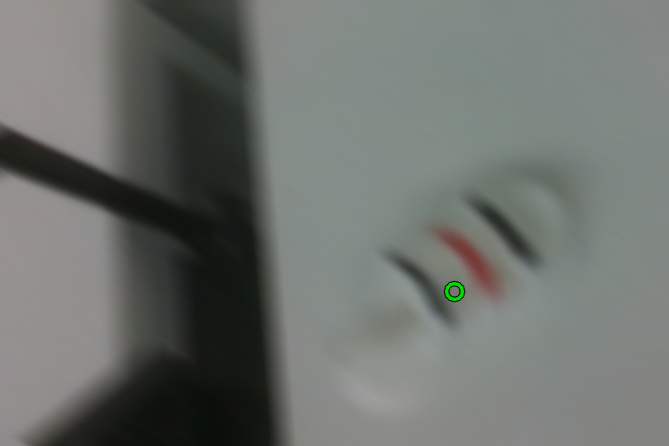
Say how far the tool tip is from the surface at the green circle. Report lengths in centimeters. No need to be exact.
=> 27
